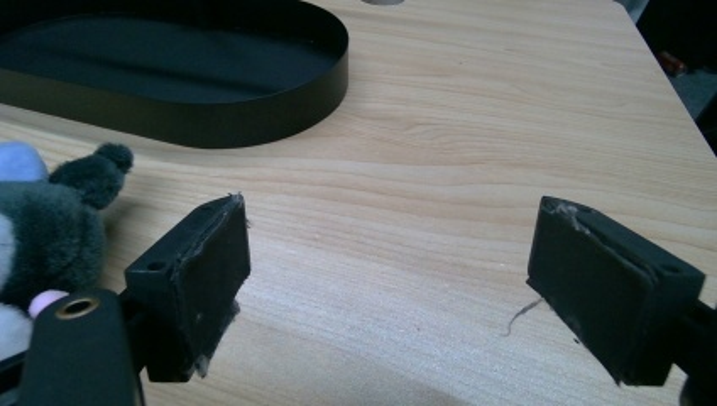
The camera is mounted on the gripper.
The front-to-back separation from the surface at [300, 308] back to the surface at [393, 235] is 2.6 centimetres.
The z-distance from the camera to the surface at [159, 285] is 6.2 centimetres.
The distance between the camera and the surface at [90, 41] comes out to 29.7 centimetres.
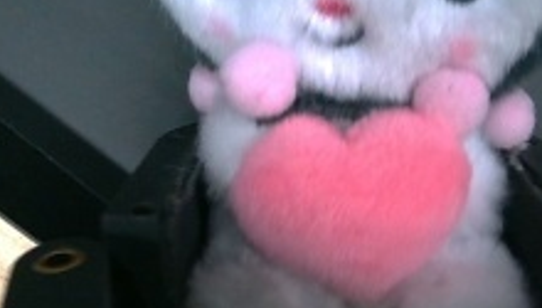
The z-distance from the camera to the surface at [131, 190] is 7.4 centimetres.
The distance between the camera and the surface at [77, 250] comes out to 6.9 centimetres.
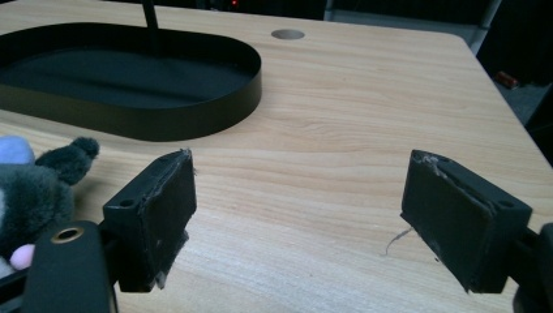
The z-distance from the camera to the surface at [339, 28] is 44.2 centimetres.
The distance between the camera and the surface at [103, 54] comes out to 34.2 centimetres.
